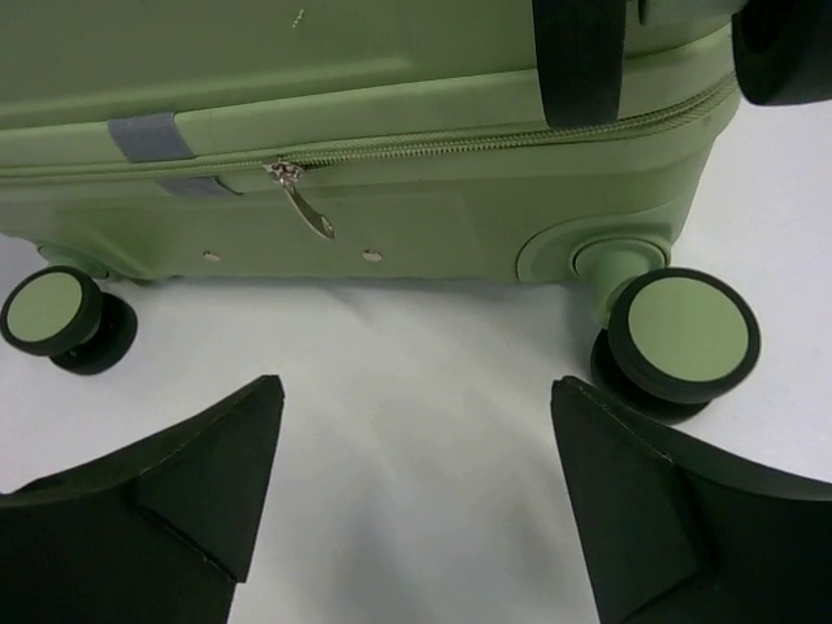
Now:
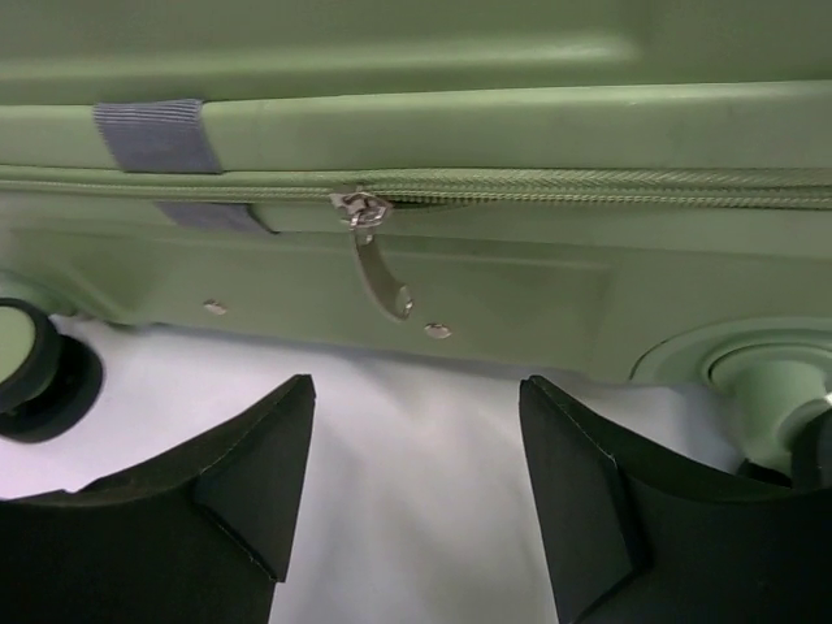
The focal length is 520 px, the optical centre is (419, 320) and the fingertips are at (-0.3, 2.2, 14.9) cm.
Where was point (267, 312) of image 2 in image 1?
[252, 256]
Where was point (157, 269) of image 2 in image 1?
[165, 231]
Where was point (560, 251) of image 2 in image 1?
[423, 186]
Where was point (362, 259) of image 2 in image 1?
[298, 205]
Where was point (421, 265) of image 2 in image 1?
[341, 206]
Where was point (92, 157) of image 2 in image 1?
[109, 155]
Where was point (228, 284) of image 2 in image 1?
[216, 236]
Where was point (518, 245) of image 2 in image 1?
[395, 185]
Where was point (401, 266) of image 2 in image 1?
[326, 208]
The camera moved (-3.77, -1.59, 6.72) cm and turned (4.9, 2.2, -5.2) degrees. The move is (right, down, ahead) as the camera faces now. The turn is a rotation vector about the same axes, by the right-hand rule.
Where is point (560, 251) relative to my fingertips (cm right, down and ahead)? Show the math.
Same point in image 1: (423, 186)
Lens distortion: small
With the camera's turn undone = (423, 186) rotated by (-4.9, -2.2, 5.2) degrees = (413, 232)
Parallax in x = 413 - 560 = -147 px
Pixels from centre = 413 - 419 = -6 px
Depth = (focal length * move right - pixels from centre * move ahead) / parallax = (520 * (-3.77) - (-6) * 6.72) / (-147) = (-1960.4 - (-40.32)) / (-147) = -1920.08 / (-147) = 13.1 cm
Right of the camera = (x - centre x) * depth / focal length = (560 - 419) * 13.1 / 520 = 3.6 cm
Down from the camera = (y - centre y) * depth / focal length = (251 - 320) * 13.1 / 520 = -1.7 cm
Offset = (right, down, depth) - fingertips = (3.6, -1.7, 13.1) - (-0.3, 2.2, 14.9) = (3.9, -3.9, -1.8) cm
Between the fingers? no
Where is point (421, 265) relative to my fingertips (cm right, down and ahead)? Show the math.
Same point in image 1: (341, 206)
Lens distortion: small
With the camera's turn undone = (341, 206) rotated by (-4.9, -2.2, 5.2) degrees = (330, 244)
Parallax in x = 330 - 421 = -91 px
Pixels from centre = 330 - 419 = -89 px
Depth = (focal length * move right - pixels from centre * move ahead) / parallax = (520 * (-3.77) - (-89) * 6.72) / (-91) = (-1960.4 - (-598.08)) / (-91) = -1362.32 / (-91) = 15.0 cm
Right of the camera = (x - centre x) * depth / focal length = (421 - 419) * 15.0 / 520 = 0.1 cm
Down from the camera = (y - centre y) * depth / focal length = (265 - 320) * 15.0 / 520 = -1.6 cm
Offset = (right, down, depth) - fingertips = (0.1, -1.6, 15.0) - (-0.3, 2.2, 14.9) = (0.4, -3.8, 0.1) cm
Between the fingers? no
